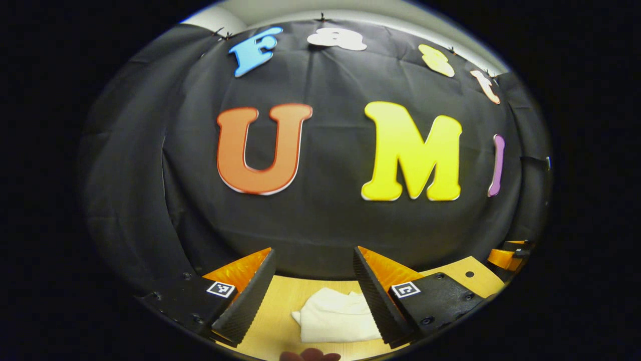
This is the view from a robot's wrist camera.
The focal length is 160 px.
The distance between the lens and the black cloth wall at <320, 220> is 17 inches.
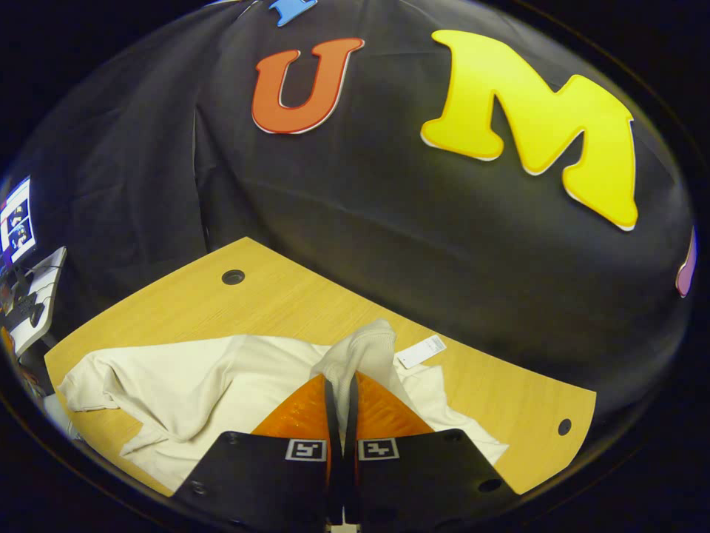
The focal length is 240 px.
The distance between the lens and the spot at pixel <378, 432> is 3 inches.
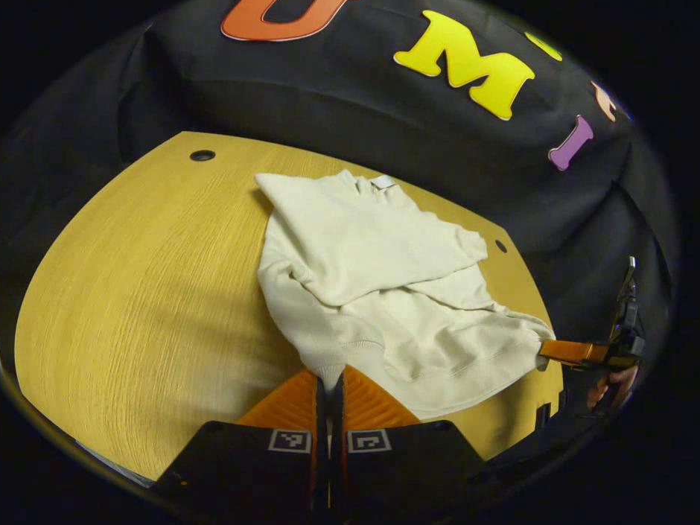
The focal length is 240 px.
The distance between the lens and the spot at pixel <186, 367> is 6 inches.
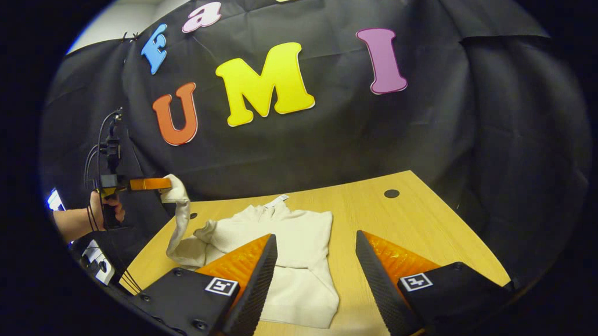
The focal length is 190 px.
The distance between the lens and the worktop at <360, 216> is 21 inches.
